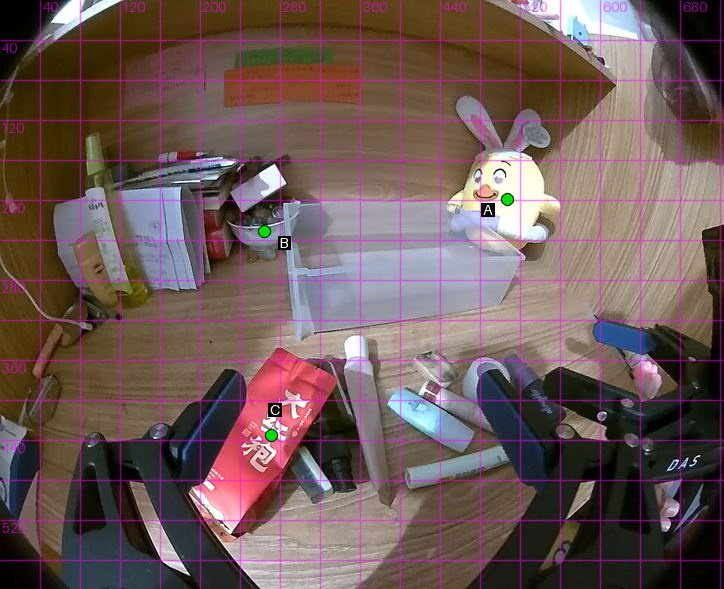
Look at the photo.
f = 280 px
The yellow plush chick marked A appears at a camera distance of three hundred sixty-two millimetres.
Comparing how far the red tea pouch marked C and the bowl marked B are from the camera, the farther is the bowl.
